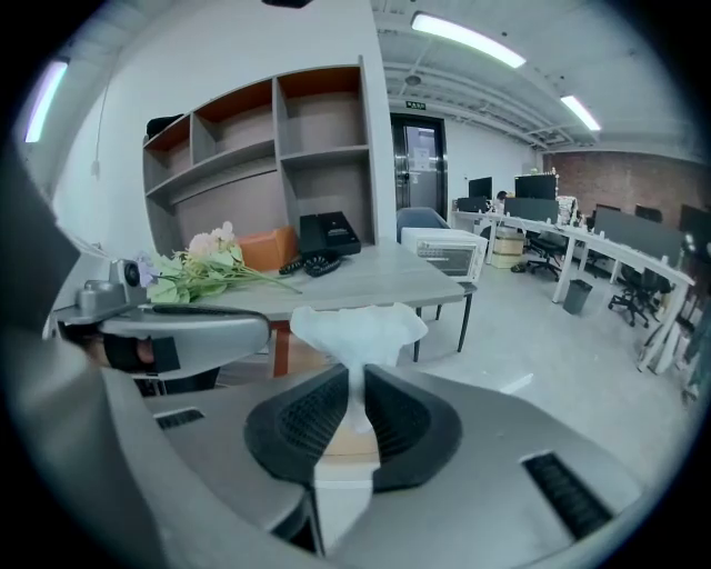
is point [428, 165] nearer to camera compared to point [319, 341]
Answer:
nope
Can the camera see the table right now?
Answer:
yep
